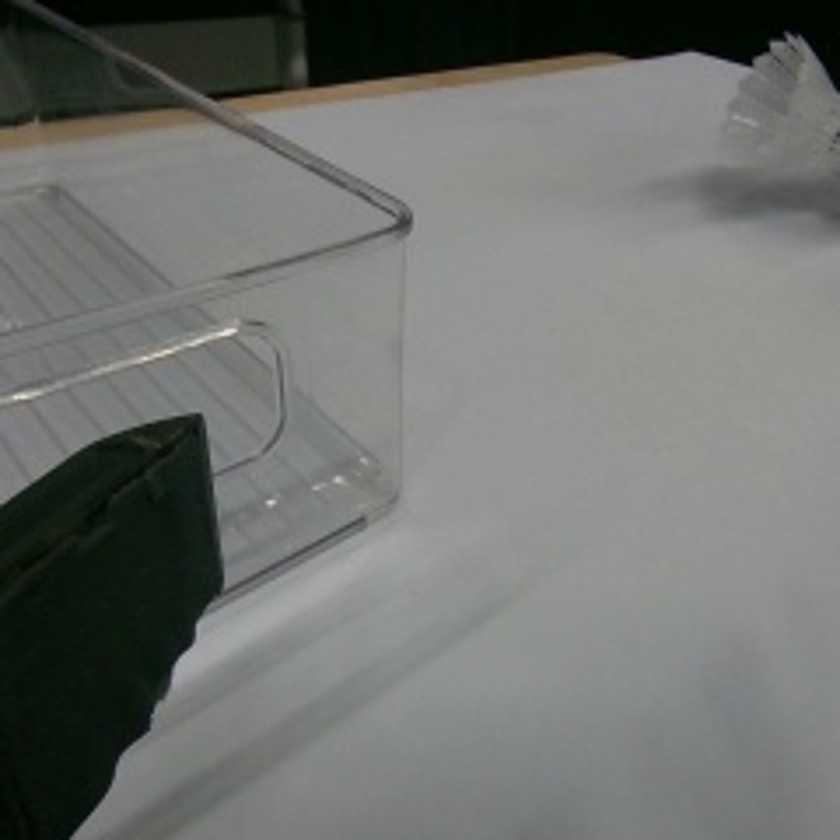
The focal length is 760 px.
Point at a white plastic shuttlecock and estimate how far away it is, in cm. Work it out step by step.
Location: (792, 131)
Endpoints: (750, 76), (818, 169)
Apparent size = √((818 - 750)² + (169 - 76)²) = 115 px
Real size ≈ 5.7 cm
Depth = focal length · real size / apparent size = 760 · 5.7 / 115 = 37.7 cm
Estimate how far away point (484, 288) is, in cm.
29.9
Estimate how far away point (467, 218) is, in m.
0.35
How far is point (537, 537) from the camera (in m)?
0.20
